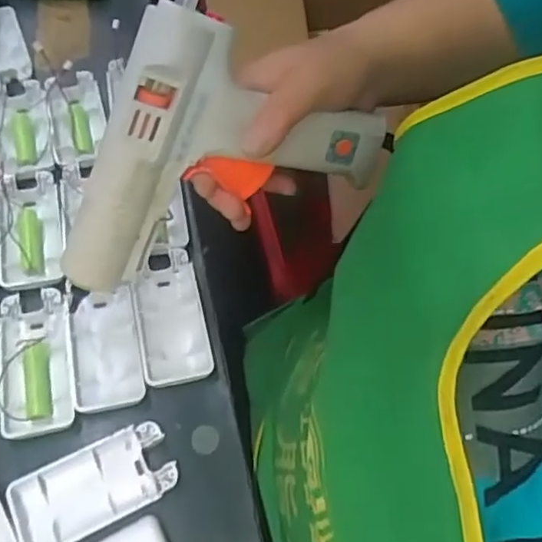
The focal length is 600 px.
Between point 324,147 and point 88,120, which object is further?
point 88,120

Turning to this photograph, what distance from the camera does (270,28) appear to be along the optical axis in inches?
34.94

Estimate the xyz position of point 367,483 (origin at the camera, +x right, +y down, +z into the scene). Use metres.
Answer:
(0.039, 0.088, 0.267)

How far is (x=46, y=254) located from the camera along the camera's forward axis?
1.419 ft

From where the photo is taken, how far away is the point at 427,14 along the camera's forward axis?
36.5 cm

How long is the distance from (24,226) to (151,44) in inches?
7.91

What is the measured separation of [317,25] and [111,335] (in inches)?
26.69

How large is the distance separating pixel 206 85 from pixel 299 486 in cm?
22.7

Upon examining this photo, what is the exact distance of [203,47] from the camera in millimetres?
306

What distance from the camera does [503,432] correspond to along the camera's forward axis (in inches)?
9.16

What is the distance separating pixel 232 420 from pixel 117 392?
77 millimetres

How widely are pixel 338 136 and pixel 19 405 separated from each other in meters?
0.27

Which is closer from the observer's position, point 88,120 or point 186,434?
point 186,434

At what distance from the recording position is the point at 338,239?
663 millimetres

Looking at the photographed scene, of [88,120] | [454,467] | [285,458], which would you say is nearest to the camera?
[454,467]

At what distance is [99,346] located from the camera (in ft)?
1.33

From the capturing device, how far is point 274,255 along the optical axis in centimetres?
106.6

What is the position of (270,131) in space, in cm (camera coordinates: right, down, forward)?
(-0.1, -7.8, 33.0)

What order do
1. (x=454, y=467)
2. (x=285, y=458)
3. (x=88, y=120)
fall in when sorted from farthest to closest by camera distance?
(x=88, y=120) > (x=285, y=458) > (x=454, y=467)

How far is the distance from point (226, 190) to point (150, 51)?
0.10 metres

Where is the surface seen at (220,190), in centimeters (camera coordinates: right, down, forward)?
(-3.2, -5.1, 36.7)

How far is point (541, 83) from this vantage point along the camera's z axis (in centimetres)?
24.6
